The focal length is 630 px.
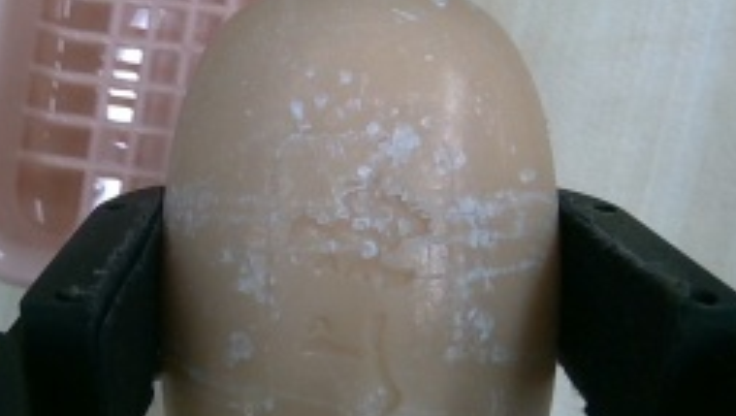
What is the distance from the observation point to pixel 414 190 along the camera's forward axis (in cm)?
7.5

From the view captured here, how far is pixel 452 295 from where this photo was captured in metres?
0.077

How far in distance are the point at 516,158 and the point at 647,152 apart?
0.305ft

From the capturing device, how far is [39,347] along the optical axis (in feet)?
0.207

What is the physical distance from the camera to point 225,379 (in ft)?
0.250

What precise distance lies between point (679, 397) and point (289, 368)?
0.140 feet

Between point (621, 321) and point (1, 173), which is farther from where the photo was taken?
point (1, 173)

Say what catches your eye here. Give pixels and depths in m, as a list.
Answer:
- pink dish (30, 62): 0.132 m

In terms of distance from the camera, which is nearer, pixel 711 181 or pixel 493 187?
pixel 493 187

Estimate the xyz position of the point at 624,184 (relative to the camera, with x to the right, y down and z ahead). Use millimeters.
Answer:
(62, -6, 161)

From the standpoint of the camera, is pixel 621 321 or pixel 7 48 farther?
pixel 7 48

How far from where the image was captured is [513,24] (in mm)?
160

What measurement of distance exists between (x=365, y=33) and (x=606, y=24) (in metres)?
0.104

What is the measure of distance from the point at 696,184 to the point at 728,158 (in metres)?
0.010

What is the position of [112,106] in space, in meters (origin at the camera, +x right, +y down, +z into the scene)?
(-0.061, -0.024, 0.145)

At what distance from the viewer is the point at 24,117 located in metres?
0.131

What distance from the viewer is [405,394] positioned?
74 mm

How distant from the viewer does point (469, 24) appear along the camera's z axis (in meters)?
0.085
